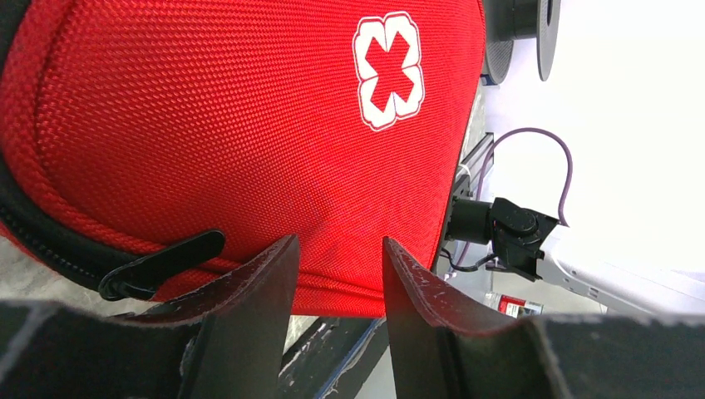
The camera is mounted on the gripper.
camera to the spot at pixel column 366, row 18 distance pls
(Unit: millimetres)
Somewhere near 157 millimetres.
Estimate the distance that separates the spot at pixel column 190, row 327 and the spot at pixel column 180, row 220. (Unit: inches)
My estimate is 2.6 inches.
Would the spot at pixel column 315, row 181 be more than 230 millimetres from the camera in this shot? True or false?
false
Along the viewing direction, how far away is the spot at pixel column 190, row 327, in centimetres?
5.2 centimetres, roughly.
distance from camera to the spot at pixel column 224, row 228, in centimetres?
The camera is 12.2 centimetres from the spot at pixel column 224, row 228.
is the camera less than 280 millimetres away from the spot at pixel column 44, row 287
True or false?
true
